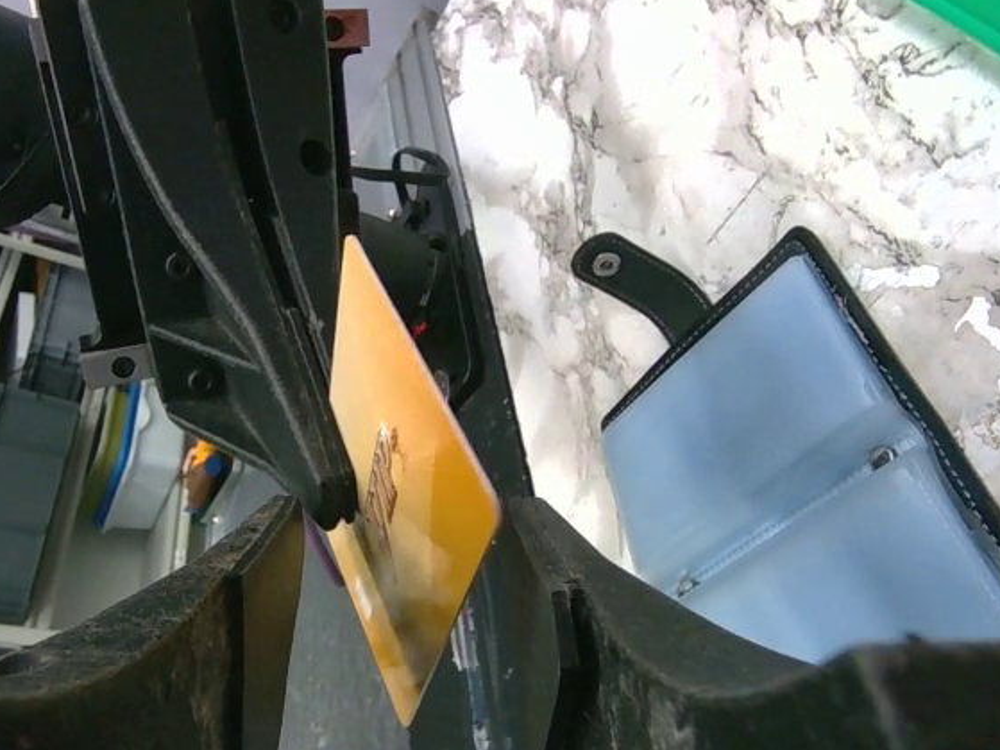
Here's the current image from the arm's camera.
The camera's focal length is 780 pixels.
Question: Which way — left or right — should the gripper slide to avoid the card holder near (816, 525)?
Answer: left

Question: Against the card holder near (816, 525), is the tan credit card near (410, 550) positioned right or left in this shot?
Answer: left

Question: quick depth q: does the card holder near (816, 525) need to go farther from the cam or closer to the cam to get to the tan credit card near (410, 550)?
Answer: closer

